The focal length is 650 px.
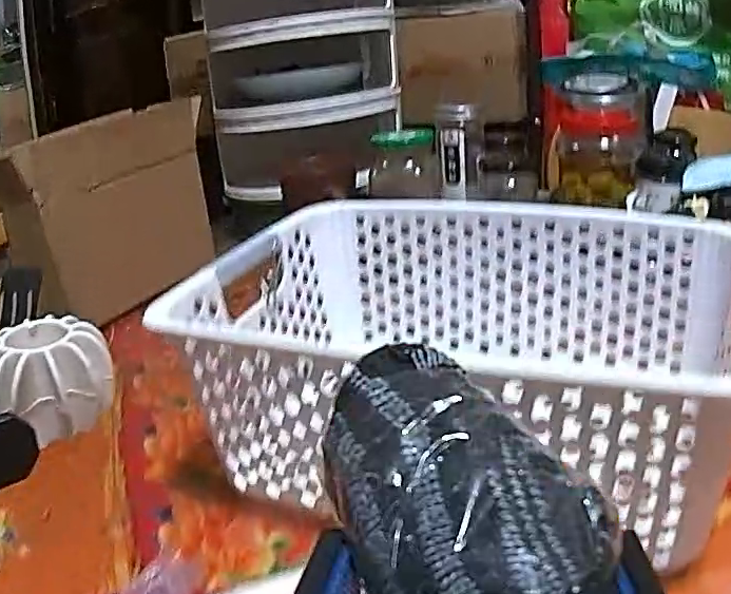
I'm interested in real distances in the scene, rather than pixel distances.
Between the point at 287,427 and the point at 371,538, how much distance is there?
0.213m

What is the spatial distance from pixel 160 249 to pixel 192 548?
1.348 ft

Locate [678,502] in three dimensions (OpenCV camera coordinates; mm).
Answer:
(128, 84, 235)

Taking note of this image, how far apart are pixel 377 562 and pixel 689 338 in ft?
1.157

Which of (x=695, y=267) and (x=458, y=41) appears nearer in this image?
(x=695, y=267)

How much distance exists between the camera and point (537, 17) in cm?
103.0

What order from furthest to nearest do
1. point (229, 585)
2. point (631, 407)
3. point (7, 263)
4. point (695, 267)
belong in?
point (7, 263) > point (695, 267) > point (229, 585) > point (631, 407)

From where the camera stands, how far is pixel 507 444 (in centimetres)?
10.3

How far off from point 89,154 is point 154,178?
0.284ft

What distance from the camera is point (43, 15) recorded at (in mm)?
924

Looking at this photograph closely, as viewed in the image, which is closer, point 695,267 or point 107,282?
point 695,267

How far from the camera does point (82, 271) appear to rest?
1.948ft

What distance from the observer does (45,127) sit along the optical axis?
3.212ft

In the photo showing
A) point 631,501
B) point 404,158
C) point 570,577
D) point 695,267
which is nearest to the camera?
point 570,577

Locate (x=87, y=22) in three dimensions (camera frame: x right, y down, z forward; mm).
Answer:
(-519, -502, 1030)

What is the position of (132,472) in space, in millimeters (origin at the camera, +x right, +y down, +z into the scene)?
(-158, 110, 400)

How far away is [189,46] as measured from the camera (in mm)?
1181

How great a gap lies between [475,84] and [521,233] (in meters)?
0.706

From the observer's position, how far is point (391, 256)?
18.20 inches

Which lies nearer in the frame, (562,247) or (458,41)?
(562,247)

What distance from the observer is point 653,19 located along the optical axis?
3.157 feet

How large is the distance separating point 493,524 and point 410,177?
534 millimetres

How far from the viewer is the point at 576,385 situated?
22.6 centimetres
